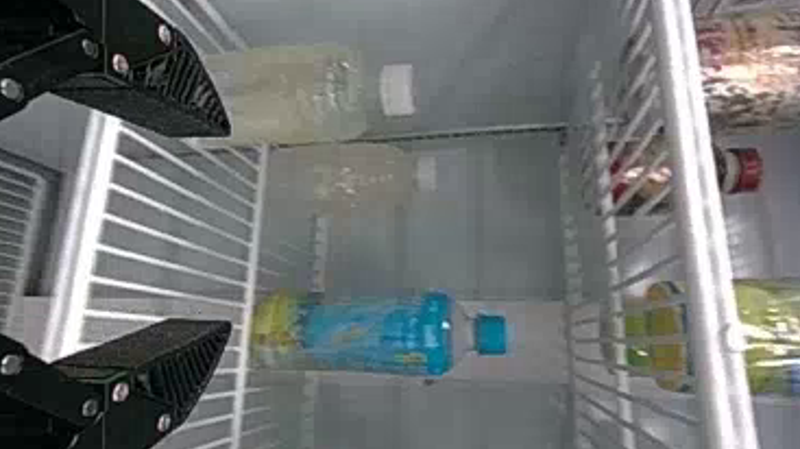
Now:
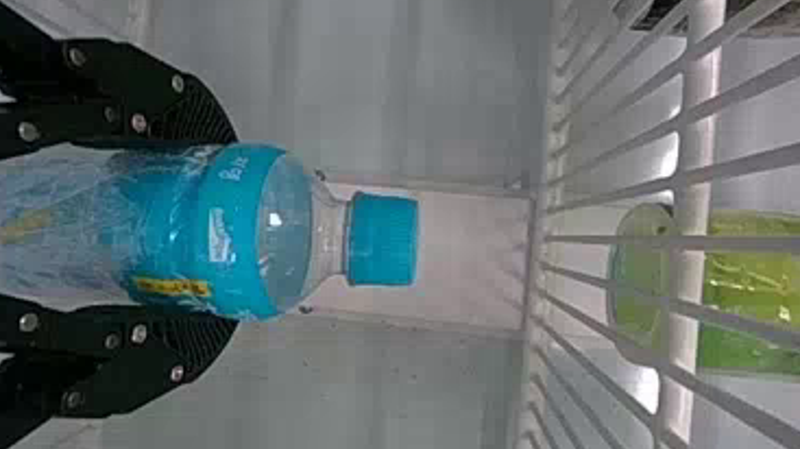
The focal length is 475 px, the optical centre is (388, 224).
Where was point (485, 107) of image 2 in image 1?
[528, 248]
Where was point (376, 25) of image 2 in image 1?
[458, 207]
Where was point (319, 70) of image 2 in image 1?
[427, 236]
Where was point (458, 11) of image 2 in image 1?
[505, 196]
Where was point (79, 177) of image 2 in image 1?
[365, 308]
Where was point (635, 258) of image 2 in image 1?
[606, 324]
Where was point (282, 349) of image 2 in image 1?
[420, 409]
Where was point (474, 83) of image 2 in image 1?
[520, 235]
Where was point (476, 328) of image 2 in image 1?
[542, 383]
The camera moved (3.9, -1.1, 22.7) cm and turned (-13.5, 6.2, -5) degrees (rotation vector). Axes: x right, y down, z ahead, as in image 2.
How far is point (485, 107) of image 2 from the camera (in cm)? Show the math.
Match in image 1: (528, 248)
Lens distortion: small
With the camera's turn undone = (528, 248) rotated by (13.5, -6.2, 5) degrees = (477, 146)
Disparity in y = 146 − 107 = 39 px
Pixels from centre = 146 − 224 = -78 px
Depth = (focal length × move down − pixels from centre × move ahead) ÷ disparity = (475 × (-1.1) − (-78) × 22.7) ÷ 39 = (-522.5 − (-1770.6)) ÷ 39 = 1248.1 ÷ 39 = 32.0 cm
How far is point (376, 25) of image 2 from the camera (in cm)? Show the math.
Match in image 1: (458, 207)
Lens distortion: small
With the camera's turn undone = (458, 207) rotated by (13.5, -6.2, 5) degrees = (414, 97)
Disparity in y = 97 − 25 = 72 px
Pixels from centre = 97 − 224 = -127 px
Depth = (focal length × move down − pixels from centre × move ahead) ÷ disparity = (475 × (-1.1) − (-127) × 22.7) ÷ 72 = (-522.5 − (-2882.9)) ÷ 72 = 2360.4 ÷ 72 = 32.8 cm
